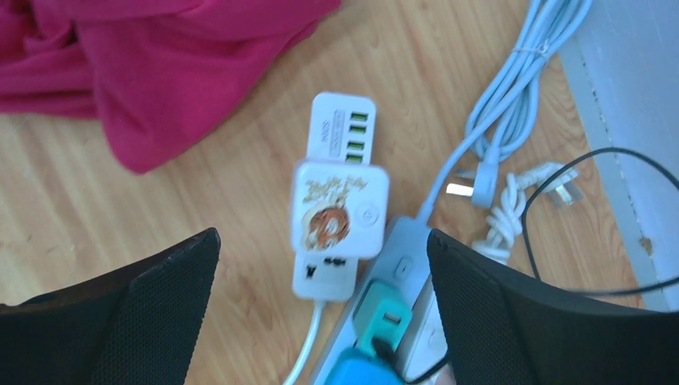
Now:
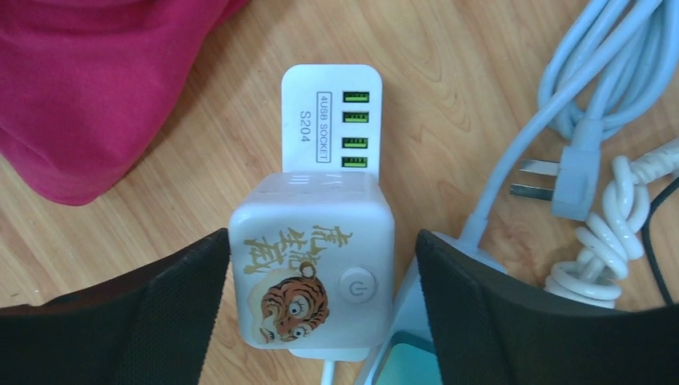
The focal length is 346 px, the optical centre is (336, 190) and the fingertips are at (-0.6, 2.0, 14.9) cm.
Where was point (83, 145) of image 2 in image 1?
[171, 125]
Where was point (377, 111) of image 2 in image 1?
[371, 127]
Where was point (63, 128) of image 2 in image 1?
[163, 112]
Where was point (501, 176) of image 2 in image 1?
[442, 177]
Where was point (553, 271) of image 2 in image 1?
[473, 245]
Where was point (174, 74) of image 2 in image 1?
[244, 87]
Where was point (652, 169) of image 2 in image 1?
[526, 180]
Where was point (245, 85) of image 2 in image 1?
[278, 102]
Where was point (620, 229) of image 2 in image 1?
[510, 216]
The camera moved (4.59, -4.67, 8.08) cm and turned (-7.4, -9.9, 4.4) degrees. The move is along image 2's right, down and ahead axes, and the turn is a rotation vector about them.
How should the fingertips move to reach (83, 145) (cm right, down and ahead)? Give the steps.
Same point in image 1: (171, 125)
Lens distortion: small
Corrected for the turn = (171, 125) rotated by (7.4, 9.9, -4.4) degrees = (230, 94)
Parallax in x = 230 − 83 = 147 px
Pixels from centre = 230 − 336 = -106 px
Depth = (focal length × move right − pixels from centre × move ahead) / parallax = (346 × 4.59 − (-106) × 8.08) / 147 = (1588.14 − (-856.48)) / 147 = 2444.62 / 147 = 16.6 cm
Right of the camera ≈ -12.3 cm
Down from the camera ≈ -2.2 cm
From the fingertips = (right, down, depth) − fingertips = (-12.3, -2.2, 16.6) − (-0.6, 2.0, 14.9) = (-11.7, -4.2, 1.7) cm
Between the fingers? no
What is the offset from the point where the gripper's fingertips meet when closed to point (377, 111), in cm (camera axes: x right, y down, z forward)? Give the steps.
Same point in image 1: (371, 127)
Lens distortion: small
Corrected for the turn = (371, 127) rotated by (7.4, 9.9, -4.4) degrees = (428, 71)
Parallax in x = 428 − 377 = 51 px
Pixels from centre = 428 − 336 = 92 px
Depth = (focal length × move right − pixels from centre × move ahead) / parallax = (346 × 4.59 − 92 × 8.08) / 51 = (1588.14 − 743.36) / 51 = 844.78 / 51 = 16.6 cm
Right of the camera = (x − centre x) × depth / focal length = (377 − 336) × 16.6 / 346 = 2.0 cm
Down from the camera = (y − centre y) × depth / focal length = (111 − 190) × 16.6 / 346 = -3.8 cm
From the fingertips = (right, down, depth) − fingertips = (2.0, -3.8, 16.6) − (-0.6, 2.0, 14.9) = (2.6, -5.8, 1.7) cm
Between the fingers? no
